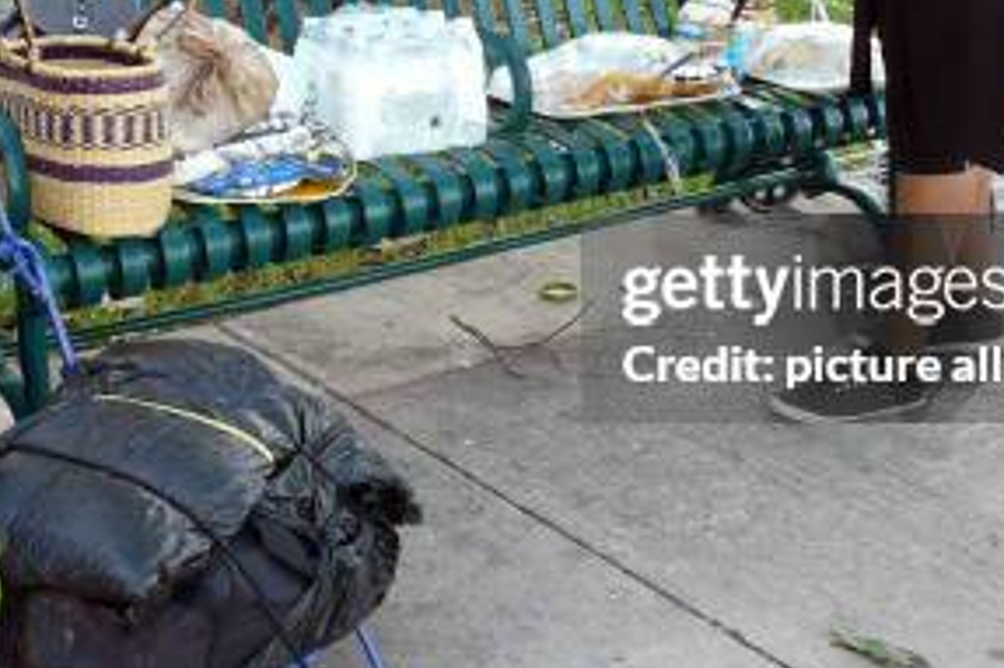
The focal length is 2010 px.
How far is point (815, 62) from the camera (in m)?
4.465
